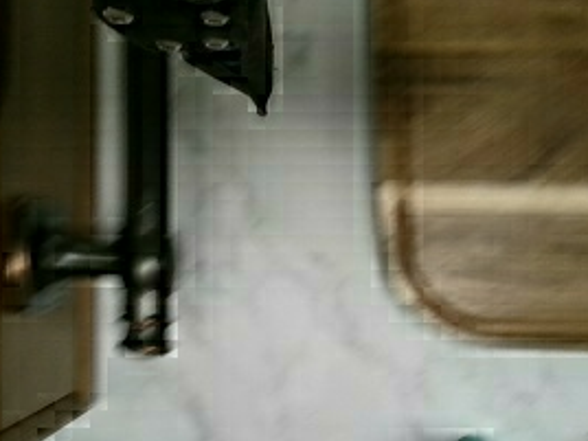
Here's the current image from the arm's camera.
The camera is 15 in above the countertop.
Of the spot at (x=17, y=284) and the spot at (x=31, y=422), the spot at (x=17, y=284) is higher.
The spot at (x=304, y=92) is 0 in above the countertop.
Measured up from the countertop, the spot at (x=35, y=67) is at 3 in.
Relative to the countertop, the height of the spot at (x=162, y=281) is 3 in.
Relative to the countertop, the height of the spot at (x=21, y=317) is 4 in.
